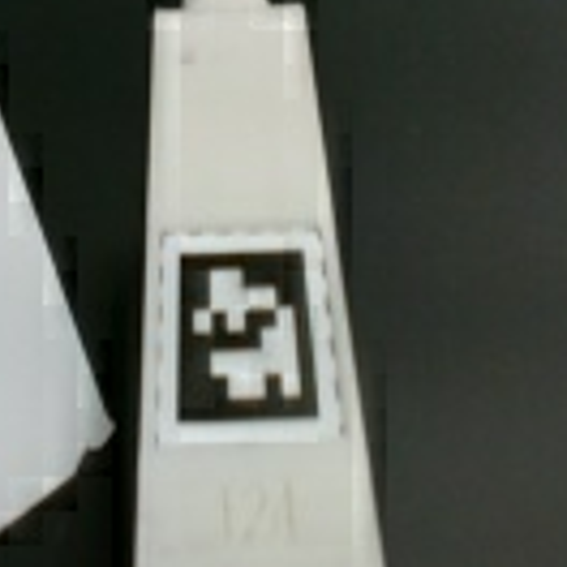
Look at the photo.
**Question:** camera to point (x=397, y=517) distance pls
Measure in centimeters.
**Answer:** 12.2

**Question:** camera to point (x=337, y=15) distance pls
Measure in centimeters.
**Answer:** 19.4

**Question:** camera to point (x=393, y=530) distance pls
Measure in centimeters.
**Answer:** 12.1

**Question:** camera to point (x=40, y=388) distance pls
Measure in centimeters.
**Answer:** 12.7

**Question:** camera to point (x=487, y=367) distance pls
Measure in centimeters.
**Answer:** 14.0

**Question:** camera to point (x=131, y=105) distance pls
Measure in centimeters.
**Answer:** 16.8

